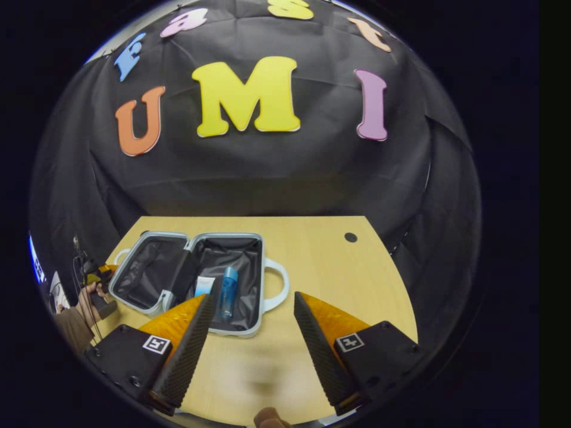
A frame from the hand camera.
distance point (324, 321) and the slim blue bottle near (229, 291)
Measure in cm.
Answer: 38.4cm.
please estimate depth for the slim blue bottle near (229, 291)
Measure in cm.
Answer: 41.8cm.
Let me know the depth of point (324, 321). Measure in cm.
Answer: 10.1cm.
Is point (401, 280) less than 80cm out from the lens?
Answer: Yes.
From the camera, how far is point (363, 241) (cm)?
Answer: 68.0cm.
Point (234, 169) or point (137, 247): which one is farther away from the camera?
Answer: Point (234, 169).
